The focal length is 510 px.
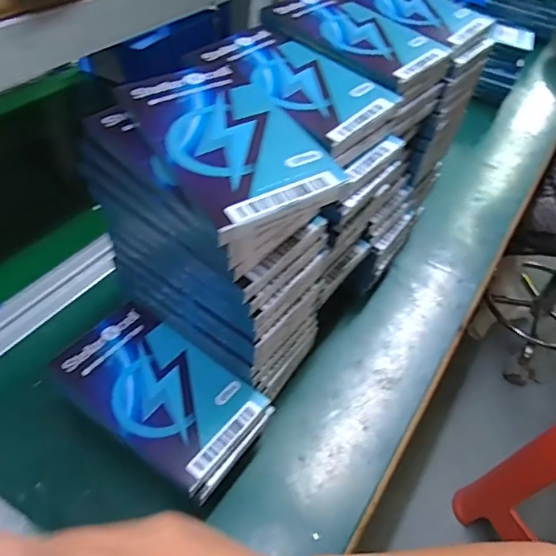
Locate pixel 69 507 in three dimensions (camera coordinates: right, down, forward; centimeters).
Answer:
(-13.7, 15.1, 33.5)

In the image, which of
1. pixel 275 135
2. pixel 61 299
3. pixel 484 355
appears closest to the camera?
pixel 275 135

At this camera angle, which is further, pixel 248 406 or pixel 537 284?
pixel 537 284

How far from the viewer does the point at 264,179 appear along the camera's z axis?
0.256 m

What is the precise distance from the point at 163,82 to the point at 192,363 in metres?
0.183

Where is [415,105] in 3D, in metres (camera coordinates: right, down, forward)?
(0.105, -0.132, 0.389)

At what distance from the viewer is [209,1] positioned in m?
0.501

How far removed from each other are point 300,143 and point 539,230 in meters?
0.887

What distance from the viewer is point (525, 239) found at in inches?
40.48

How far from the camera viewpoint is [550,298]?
138.0 cm

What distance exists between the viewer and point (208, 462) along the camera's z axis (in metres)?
0.309

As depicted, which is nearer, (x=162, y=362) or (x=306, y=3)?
(x=162, y=362)

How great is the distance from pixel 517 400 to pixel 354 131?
1258 mm

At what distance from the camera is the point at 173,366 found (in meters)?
0.351

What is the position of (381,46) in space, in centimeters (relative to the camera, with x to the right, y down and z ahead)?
(7.7, -17.1, 37.6)

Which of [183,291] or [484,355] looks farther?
[484,355]

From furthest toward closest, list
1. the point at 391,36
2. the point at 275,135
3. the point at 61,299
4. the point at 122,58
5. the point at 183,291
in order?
1. the point at 122,58
2. the point at 61,299
3. the point at 391,36
4. the point at 183,291
5. the point at 275,135

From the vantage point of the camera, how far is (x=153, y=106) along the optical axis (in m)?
0.288

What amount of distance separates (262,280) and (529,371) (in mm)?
1227

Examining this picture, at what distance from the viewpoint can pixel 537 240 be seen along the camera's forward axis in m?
1.023

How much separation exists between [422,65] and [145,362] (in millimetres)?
289

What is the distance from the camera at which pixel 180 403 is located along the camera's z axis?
13.07 inches

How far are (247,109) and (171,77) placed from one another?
5.5 centimetres
